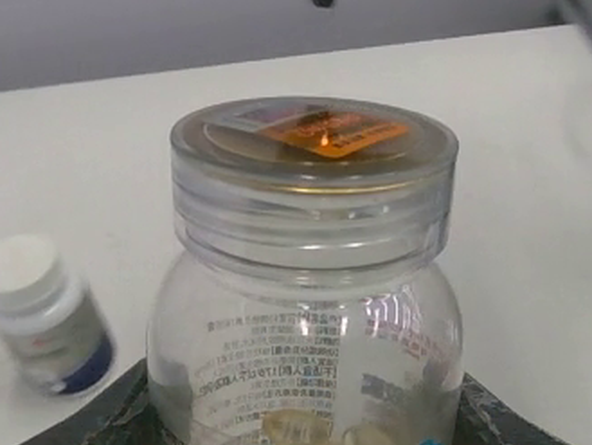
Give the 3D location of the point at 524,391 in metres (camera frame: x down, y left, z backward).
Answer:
(0.088, -0.119, -0.359)

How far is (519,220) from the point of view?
0.448 m

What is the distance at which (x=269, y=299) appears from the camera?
0.296 ft

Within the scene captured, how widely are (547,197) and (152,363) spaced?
1.311 ft

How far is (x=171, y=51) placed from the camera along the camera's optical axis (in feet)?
2.136

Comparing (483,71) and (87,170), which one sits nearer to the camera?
(87,170)

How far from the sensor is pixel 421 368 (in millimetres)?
99

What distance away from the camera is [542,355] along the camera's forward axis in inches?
14.72

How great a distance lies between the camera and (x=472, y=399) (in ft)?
0.374

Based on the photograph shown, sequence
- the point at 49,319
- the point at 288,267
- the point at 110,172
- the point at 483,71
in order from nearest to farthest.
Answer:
the point at 288,267 → the point at 49,319 → the point at 110,172 → the point at 483,71

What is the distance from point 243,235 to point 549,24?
2.138 ft

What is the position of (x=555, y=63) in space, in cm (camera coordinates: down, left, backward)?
(-12.4, -20.4, -56.5)

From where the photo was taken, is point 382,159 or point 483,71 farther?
point 483,71

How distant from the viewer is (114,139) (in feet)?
1.803

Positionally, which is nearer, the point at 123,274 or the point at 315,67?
the point at 123,274

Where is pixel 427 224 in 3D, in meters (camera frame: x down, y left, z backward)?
(0.000, -0.017, -0.091)

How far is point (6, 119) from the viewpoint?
0.584 metres

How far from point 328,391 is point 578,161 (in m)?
0.436

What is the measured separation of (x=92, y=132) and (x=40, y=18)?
0.137 metres

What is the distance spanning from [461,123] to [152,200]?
22.9 centimetres

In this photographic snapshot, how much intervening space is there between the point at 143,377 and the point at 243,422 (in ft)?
0.119

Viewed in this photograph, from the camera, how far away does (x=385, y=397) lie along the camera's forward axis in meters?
0.096

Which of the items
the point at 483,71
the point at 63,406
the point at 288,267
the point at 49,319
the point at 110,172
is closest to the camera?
the point at 288,267
